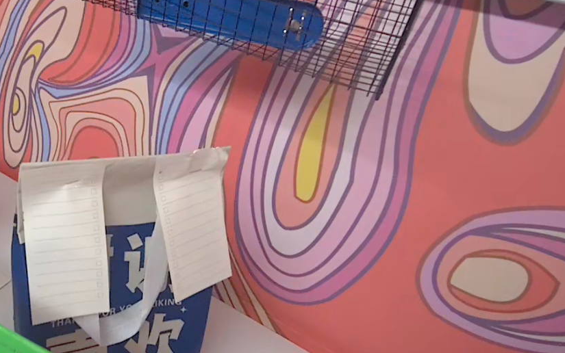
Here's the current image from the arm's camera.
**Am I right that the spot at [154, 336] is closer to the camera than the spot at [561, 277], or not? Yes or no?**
Yes

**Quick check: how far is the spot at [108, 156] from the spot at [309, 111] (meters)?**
0.310 meters

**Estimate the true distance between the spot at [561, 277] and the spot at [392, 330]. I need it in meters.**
0.170 meters

